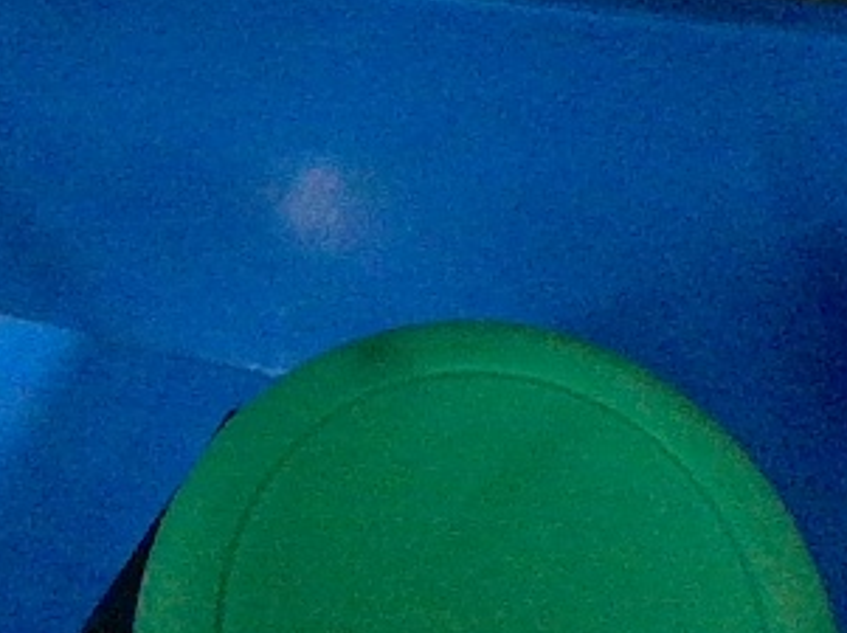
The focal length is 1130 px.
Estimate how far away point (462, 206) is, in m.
0.320
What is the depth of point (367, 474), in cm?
7.0
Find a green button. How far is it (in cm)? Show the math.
Position in the image: (491, 592)
Edges: (144, 582), (820, 582)
Span in the image = 820 − 144 = 676 px
Actual span ≈ 4.0 cm
Distance = focal length × actual span ÷ span in the image = 1130 × 4.0 ÷ 676 = 6.7 cm
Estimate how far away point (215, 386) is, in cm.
39.8
